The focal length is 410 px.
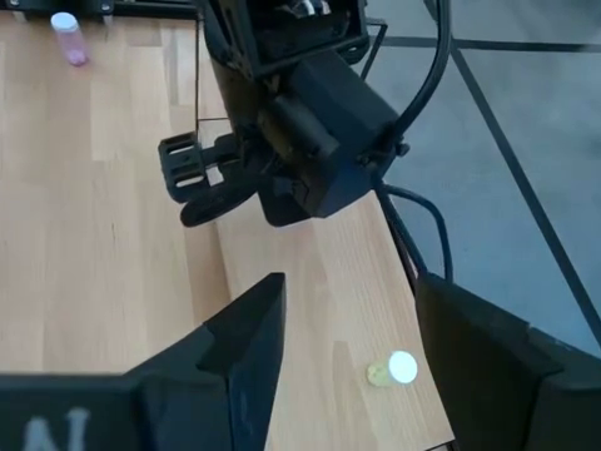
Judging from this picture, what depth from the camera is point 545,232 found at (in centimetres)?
178.1

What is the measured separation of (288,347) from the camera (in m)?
0.396

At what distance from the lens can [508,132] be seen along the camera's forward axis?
2.012 meters

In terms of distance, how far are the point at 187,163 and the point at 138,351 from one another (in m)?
0.207

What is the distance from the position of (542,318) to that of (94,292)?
1678 millimetres

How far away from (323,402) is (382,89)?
1.772 meters

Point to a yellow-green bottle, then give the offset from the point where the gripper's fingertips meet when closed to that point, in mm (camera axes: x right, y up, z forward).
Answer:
(392,368), offset (67, -106, 237)

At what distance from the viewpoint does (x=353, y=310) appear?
42.7cm

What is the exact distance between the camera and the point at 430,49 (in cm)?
212.8

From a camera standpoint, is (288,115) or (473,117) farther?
(473,117)

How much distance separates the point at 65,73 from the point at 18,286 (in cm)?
28.8

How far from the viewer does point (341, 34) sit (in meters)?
0.218

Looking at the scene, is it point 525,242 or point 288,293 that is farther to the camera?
point 525,242

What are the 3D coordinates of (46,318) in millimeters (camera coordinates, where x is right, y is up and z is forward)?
(-250, -92, 401)

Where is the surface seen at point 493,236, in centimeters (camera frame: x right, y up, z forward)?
(82.5, -4.5, 169.8)

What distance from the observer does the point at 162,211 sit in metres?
0.476

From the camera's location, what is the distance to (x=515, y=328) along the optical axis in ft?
0.235

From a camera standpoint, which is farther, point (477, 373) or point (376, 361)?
point (376, 361)
